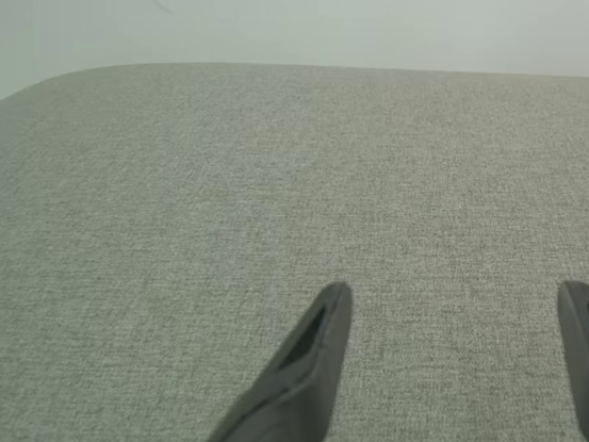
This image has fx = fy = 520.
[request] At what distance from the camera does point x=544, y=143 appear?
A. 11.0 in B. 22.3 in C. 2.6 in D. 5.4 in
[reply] A
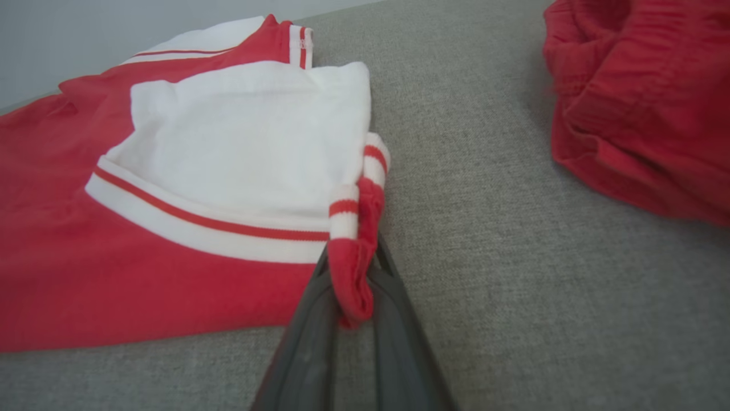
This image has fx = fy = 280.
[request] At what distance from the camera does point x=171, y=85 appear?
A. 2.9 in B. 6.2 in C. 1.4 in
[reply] B
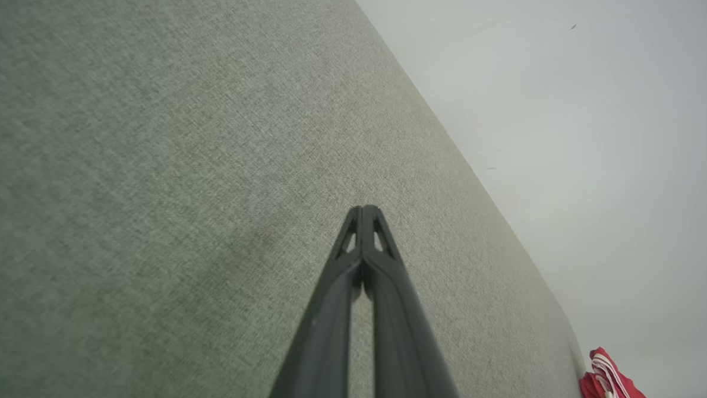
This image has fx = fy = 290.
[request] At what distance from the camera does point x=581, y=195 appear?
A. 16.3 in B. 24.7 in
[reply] B
